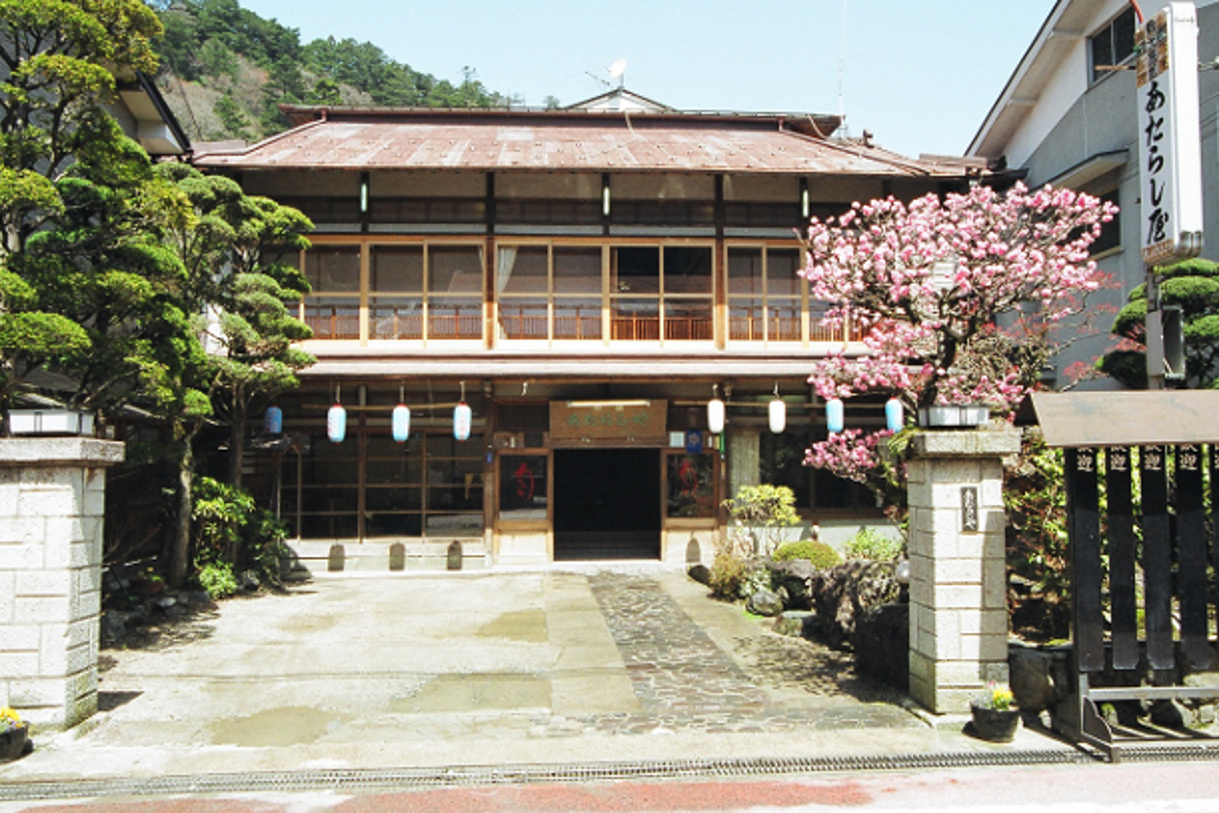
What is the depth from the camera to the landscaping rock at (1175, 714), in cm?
748.0
